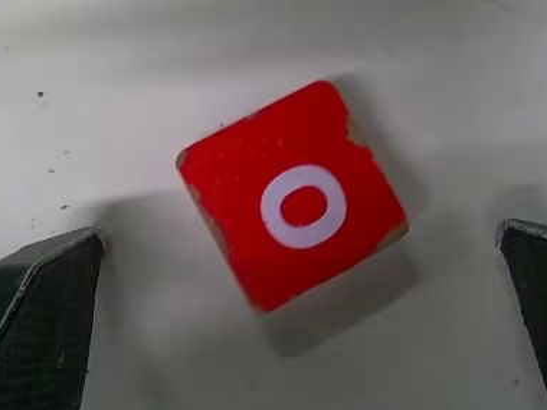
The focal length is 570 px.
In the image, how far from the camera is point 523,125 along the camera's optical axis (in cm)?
11.7

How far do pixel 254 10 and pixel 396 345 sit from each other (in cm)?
7.2

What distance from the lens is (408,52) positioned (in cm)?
11.7

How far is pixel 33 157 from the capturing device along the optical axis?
109 mm

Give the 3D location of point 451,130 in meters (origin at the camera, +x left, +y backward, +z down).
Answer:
(-0.036, -0.115, -0.015)

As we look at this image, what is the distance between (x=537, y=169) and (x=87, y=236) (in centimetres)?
8.8

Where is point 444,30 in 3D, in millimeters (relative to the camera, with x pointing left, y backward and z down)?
(-35, -118, -36)

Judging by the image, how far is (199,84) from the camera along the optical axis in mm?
112

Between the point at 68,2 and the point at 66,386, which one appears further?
the point at 68,2

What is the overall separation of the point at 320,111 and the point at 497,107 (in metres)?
0.040

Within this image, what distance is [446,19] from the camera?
11.9cm

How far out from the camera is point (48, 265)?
0.077 meters

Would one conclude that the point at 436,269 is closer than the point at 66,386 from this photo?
No

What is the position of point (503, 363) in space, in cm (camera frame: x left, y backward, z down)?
(-4.4, -10.9, 3.0)

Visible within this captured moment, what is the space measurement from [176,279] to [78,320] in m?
0.023

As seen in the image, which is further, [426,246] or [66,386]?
[426,246]

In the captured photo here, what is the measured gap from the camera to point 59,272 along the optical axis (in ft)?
0.264

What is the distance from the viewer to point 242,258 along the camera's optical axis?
0.320ft

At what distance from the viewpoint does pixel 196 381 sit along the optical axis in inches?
4.08

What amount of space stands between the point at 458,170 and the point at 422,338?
3.4cm
